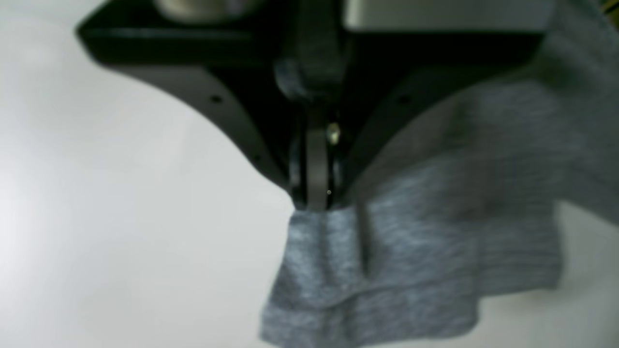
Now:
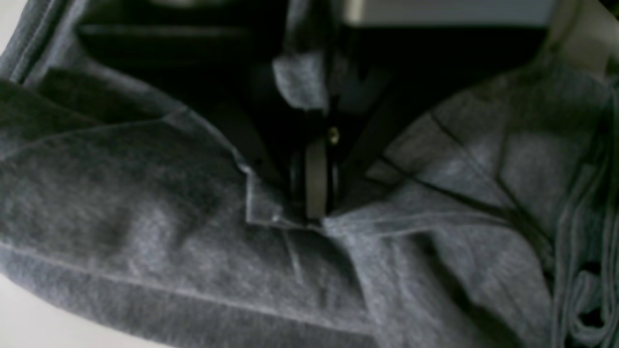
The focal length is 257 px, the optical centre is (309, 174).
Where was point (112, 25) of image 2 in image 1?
on the gripper
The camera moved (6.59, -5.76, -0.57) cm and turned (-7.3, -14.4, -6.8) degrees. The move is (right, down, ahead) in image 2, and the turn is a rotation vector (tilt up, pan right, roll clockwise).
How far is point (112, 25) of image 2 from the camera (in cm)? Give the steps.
In image 1: it moves with the camera, so can't triangulate
Estimated depth ≈ 3.7 cm
